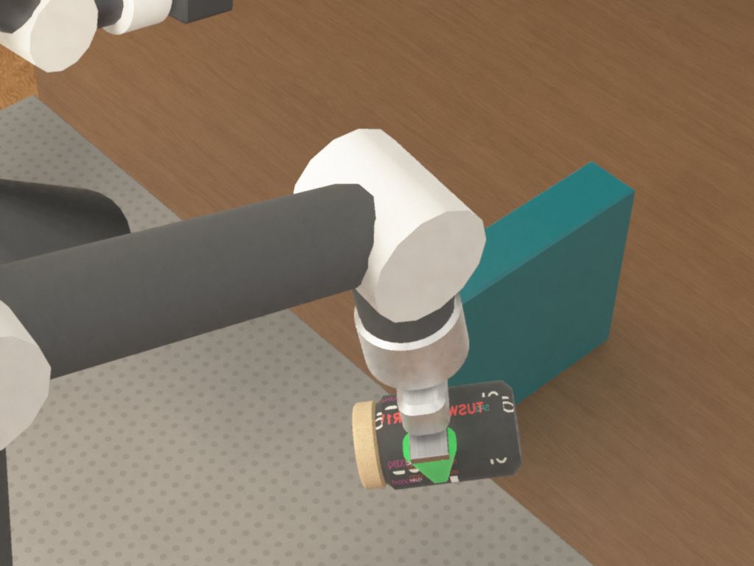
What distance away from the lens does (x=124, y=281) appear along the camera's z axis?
78.2cm

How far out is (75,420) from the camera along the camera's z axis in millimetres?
1282

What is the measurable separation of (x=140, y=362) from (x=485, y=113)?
1.431 meters

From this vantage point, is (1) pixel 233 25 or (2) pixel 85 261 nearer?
(2) pixel 85 261

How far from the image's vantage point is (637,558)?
204.9 cm

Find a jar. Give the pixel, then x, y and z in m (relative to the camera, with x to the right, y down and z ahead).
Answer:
(471,425), at (0.060, 0.091, 1.038)

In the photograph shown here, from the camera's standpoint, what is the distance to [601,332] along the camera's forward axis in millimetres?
2281

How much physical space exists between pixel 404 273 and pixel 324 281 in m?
0.050

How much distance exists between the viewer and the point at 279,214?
2.795 feet

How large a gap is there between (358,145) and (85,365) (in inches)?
8.61

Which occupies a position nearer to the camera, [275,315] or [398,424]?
[398,424]

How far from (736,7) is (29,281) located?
233.4 centimetres

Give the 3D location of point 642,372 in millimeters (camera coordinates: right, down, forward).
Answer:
(370, 125, 2271)

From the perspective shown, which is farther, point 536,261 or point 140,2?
point 536,261

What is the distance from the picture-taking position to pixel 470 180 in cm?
254.8

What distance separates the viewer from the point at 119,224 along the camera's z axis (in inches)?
40.70

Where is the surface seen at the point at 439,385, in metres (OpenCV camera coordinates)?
(0.038, 0.062, 0.988)

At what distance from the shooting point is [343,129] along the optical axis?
262.8cm
